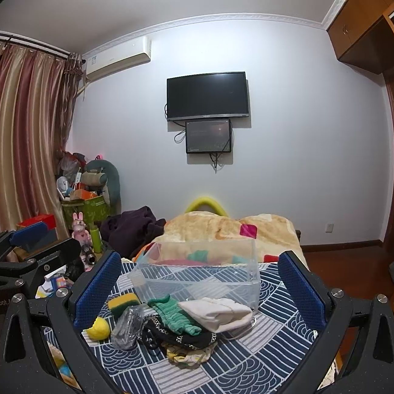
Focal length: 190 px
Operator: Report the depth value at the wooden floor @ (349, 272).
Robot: The depth is 113.3 centimeters.
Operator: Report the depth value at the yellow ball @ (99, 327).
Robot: The depth is 23.5 centimeters.
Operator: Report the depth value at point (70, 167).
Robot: The depth is 170.3 centimeters.
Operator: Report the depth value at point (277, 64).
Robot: The depth is 130.1 centimeters.
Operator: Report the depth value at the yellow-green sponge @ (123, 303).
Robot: The depth is 29.9 centimeters.
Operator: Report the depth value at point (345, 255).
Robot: The depth is 138.0 centimeters.
